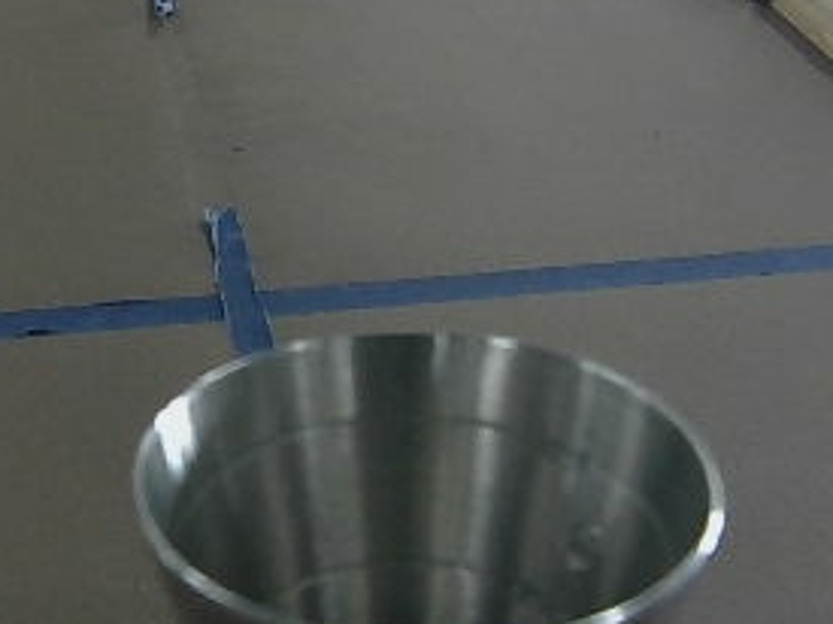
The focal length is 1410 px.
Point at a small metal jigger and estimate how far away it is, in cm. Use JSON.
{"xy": [425, 540], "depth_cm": 17.6}
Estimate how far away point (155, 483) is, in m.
0.16
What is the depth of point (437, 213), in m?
0.37
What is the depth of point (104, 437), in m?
0.29
